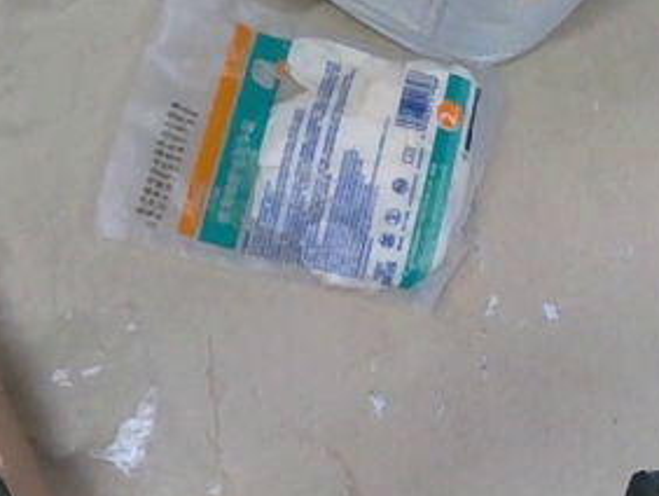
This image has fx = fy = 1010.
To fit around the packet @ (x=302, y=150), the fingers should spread 8.7 cm.
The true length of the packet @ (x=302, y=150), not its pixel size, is 12.5 cm.
